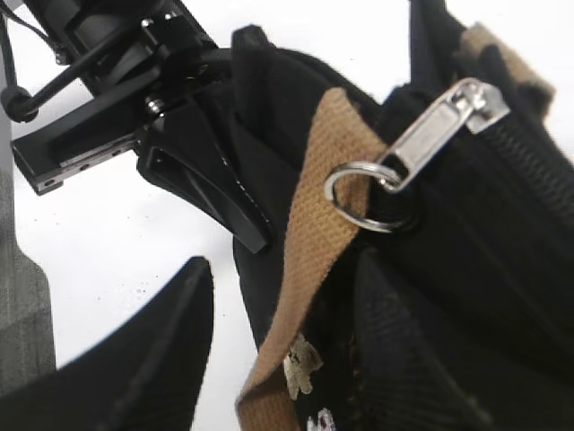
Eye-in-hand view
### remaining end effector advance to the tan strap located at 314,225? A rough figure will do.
3cm

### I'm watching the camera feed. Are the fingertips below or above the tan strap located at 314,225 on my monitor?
below

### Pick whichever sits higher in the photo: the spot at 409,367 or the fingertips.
the fingertips

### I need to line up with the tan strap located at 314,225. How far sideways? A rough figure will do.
1cm to the right

